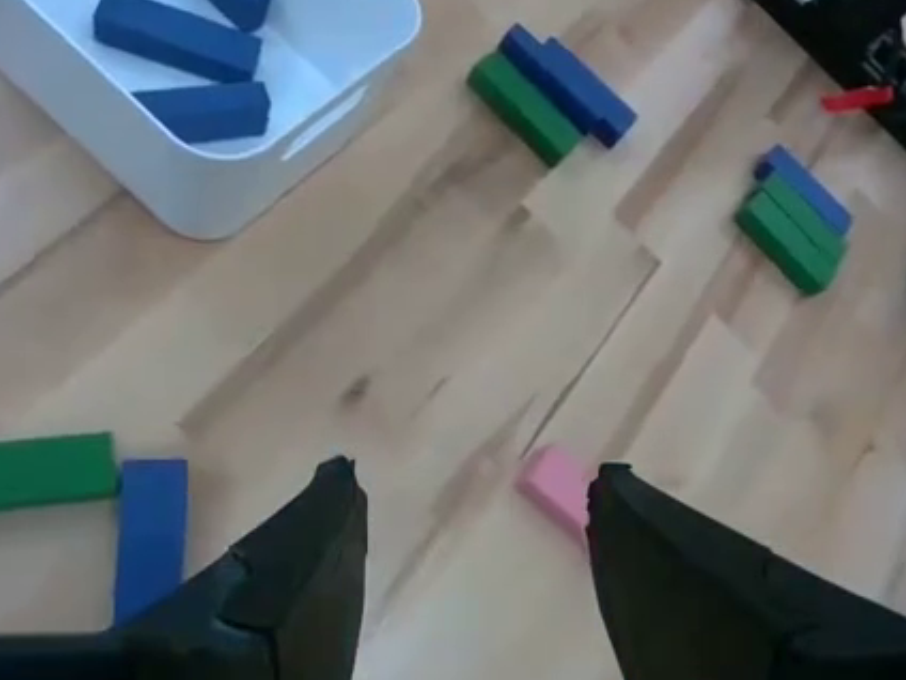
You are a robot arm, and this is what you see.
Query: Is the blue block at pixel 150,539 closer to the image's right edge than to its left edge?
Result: no
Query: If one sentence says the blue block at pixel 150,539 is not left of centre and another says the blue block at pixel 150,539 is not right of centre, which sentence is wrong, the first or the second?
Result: the first
